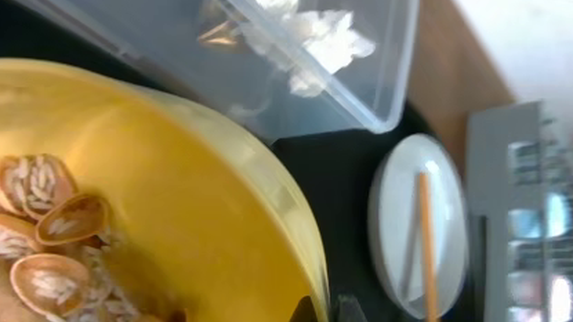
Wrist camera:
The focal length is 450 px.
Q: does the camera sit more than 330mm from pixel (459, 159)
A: yes
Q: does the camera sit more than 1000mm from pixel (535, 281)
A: no
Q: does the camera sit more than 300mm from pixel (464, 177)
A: yes
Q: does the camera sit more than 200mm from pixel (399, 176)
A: yes
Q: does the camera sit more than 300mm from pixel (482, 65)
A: yes
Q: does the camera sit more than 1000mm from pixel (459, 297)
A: no
